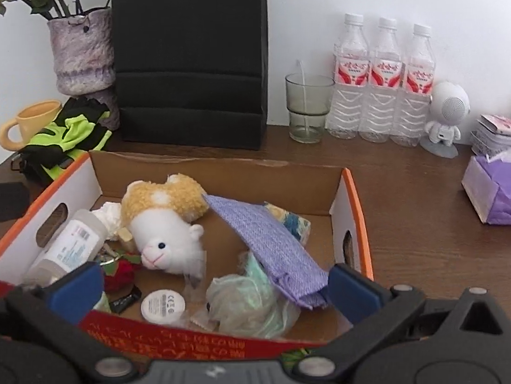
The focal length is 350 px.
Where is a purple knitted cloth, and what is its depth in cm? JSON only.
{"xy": [286, 262], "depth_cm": 26.3}
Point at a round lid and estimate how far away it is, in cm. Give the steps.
Position in the image: (162, 306)
Edge pixels: (140, 307), (185, 307)
Apparent span = 185 - 140 = 45 px
Physical span: about 4.1 cm
Distance = focal length * physical span / apparent span = 350 * 4.1 / 45 = 31.9 cm
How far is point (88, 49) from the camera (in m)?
0.541
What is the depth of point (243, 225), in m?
0.295
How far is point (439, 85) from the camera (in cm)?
51.0
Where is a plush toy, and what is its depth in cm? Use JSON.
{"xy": [157, 214], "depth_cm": 34.1}
